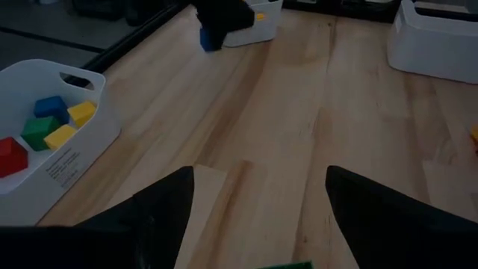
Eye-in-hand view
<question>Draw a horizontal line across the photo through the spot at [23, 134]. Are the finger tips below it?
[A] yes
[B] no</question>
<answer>[A] yes</answer>
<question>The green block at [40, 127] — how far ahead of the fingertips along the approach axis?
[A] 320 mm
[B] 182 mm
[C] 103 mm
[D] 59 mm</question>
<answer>[B] 182 mm</answer>
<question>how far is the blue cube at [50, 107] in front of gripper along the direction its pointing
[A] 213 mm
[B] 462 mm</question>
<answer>[A] 213 mm</answer>
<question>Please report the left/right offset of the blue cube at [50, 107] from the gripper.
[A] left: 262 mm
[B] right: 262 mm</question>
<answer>[A] left: 262 mm</answer>
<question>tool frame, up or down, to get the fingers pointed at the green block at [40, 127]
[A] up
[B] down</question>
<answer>[B] down</answer>
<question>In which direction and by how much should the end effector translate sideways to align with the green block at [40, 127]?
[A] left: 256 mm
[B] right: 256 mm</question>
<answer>[A] left: 256 mm</answer>
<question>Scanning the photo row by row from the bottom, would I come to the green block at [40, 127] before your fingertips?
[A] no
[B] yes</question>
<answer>[A] no</answer>
